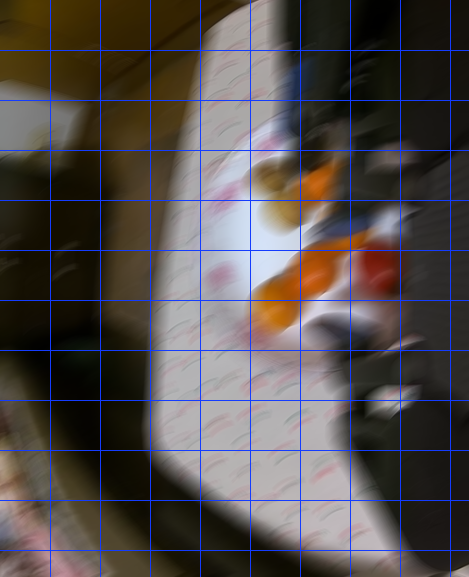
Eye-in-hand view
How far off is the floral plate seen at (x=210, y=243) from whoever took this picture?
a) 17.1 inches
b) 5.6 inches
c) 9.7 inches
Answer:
c
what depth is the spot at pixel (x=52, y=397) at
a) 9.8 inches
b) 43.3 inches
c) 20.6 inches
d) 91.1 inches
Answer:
c
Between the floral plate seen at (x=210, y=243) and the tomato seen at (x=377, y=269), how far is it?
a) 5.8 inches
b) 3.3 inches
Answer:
a
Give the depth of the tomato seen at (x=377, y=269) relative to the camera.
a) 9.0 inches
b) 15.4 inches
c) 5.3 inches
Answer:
c
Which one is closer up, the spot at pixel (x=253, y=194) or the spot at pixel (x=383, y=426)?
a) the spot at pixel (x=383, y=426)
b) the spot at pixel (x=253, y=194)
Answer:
a
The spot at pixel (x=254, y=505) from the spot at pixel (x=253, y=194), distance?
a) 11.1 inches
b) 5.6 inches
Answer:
a
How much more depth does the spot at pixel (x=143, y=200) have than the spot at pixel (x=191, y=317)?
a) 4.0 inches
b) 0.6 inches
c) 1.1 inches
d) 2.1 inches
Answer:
a
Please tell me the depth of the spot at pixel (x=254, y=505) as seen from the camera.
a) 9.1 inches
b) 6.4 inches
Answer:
a
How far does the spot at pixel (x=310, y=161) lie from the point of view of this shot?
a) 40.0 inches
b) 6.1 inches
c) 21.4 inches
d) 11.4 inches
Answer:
b
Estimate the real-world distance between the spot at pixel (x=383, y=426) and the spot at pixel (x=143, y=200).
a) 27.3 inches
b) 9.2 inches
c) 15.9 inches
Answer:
c
